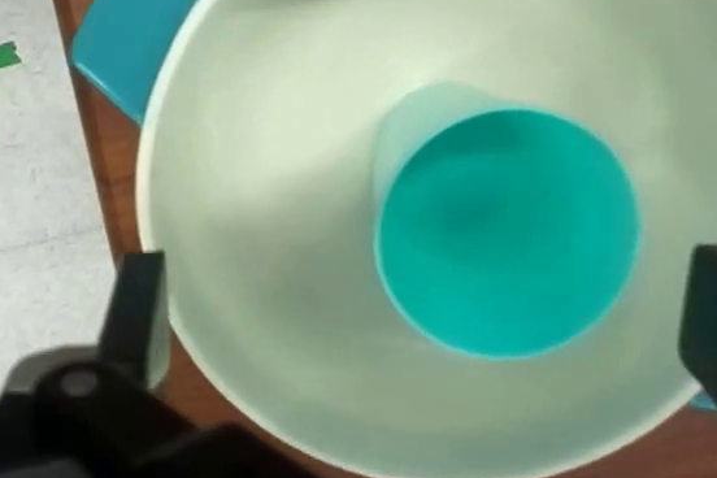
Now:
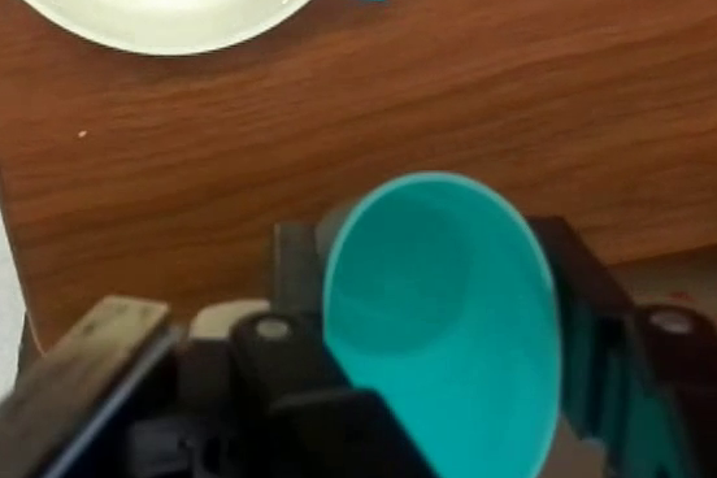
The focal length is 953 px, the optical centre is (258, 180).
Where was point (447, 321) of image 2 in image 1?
out of view
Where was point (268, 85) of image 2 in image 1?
hidden
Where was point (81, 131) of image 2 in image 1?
out of view
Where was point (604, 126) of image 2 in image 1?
out of view
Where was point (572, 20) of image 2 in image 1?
out of view
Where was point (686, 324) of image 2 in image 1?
on the gripper
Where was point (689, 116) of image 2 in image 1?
out of view
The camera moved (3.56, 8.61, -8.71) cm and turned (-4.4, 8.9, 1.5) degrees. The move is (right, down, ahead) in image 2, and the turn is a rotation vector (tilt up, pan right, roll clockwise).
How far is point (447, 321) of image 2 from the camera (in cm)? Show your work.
In image 1: out of view, so can't triangulate
Depth by eye ~ 18.4 cm
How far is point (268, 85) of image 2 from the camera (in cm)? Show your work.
In image 1: hidden, so can't triangulate
Depth by eye ~ 35.5 cm
